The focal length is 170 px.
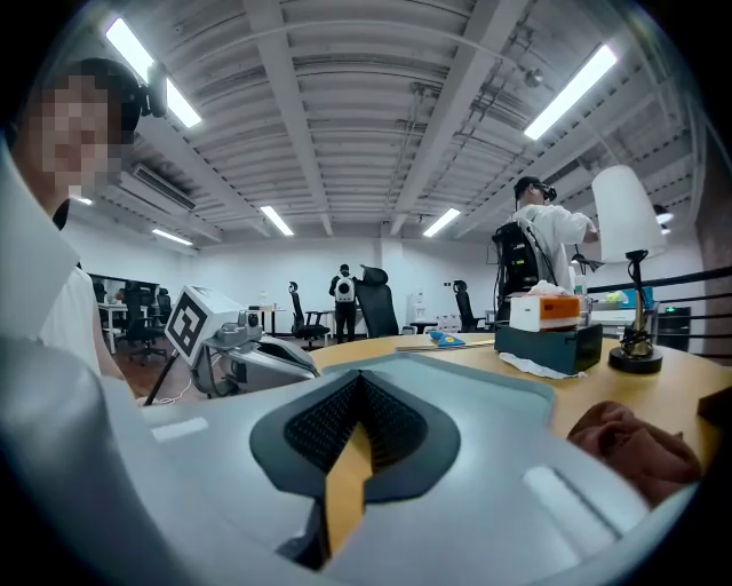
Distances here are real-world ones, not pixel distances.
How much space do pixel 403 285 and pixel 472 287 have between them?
2.017 meters

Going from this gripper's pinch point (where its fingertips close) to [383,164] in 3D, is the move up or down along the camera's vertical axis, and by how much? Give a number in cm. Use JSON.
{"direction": "up", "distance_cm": 194.0}

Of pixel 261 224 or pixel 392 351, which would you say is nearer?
pixel 392 351

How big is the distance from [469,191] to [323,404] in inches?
155.20

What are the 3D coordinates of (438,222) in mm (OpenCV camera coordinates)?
(1518, -1279, 3161)

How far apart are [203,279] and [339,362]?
18.776ft

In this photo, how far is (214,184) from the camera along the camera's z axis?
6.682 ft

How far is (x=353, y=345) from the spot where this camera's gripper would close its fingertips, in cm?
50.0

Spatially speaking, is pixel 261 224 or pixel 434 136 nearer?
pixel 434 136

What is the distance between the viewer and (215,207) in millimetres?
2930

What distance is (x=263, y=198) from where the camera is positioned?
2981mm

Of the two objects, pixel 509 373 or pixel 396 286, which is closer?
pixel 509 373

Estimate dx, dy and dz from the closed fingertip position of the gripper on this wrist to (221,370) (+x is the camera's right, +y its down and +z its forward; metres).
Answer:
(-0.134, 0.030, 0.029)

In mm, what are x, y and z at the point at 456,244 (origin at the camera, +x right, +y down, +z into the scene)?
(2700, -1216, 4504)

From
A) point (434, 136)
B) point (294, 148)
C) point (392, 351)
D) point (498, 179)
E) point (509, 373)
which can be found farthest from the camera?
point (498, 179)

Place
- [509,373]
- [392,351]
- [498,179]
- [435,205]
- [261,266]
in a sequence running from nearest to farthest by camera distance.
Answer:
[509,373], [392,351], [498,179], [435,205], [261,266]

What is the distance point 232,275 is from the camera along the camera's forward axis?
4028 mm

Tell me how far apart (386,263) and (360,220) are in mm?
1272

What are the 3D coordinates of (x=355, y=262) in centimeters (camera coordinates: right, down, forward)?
(-17.9, -61.7, 434.4)

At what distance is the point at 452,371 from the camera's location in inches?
11.96

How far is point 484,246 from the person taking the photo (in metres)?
4.473

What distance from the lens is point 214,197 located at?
2.590m

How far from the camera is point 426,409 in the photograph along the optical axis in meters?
0.064

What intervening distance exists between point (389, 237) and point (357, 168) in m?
2.225

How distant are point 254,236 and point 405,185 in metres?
3.998

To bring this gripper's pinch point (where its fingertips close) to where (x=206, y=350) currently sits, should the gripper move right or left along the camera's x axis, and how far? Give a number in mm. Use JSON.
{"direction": "left", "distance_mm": 147}

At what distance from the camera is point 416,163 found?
6.750 feet
